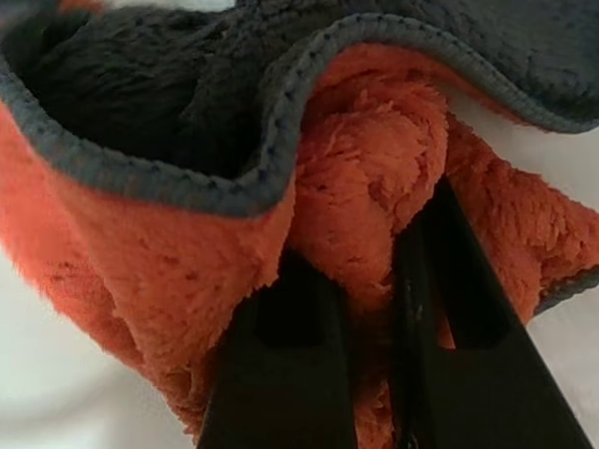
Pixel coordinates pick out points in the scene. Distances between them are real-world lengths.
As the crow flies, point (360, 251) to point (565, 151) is 7.1 centimeters.
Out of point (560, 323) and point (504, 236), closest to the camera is point (504, 236).
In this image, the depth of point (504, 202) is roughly 12.0 centimeters.
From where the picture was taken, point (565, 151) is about 14.0 centimeters away.
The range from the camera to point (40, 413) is 16.1 centimeters.
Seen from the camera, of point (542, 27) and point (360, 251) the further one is point (542, 27).
